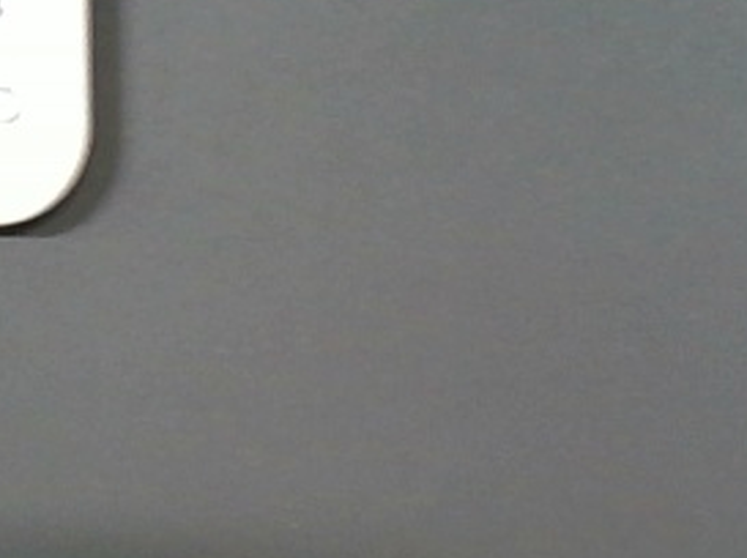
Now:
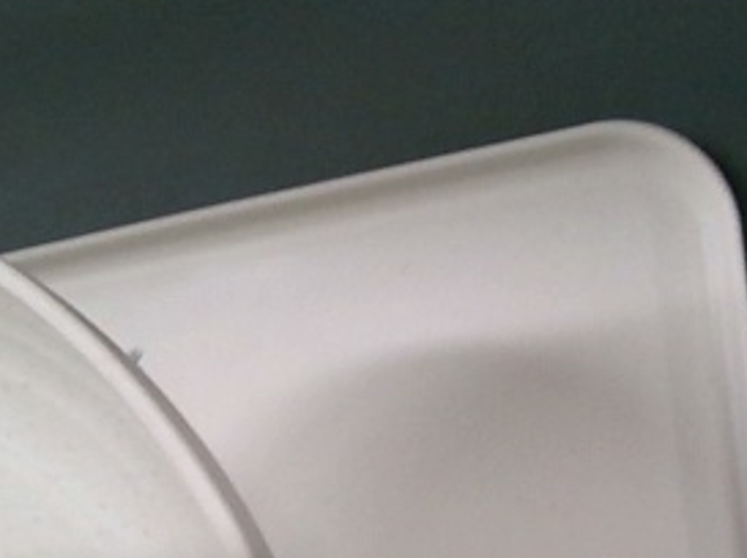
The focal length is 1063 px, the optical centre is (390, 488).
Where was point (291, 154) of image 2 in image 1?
out of view
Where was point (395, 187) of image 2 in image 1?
out of view
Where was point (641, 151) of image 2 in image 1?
out of view
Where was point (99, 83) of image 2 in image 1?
out of view
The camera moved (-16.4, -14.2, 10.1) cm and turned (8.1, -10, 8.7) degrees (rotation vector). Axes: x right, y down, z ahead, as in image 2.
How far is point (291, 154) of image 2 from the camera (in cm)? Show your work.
Match in image 1: out of view, so can't triangulate
Depth ≈ 32.5 cm
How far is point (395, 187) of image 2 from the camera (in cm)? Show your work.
Match in image 1: out of view, so can't triangulate
Depth ≈ 31.3 cm
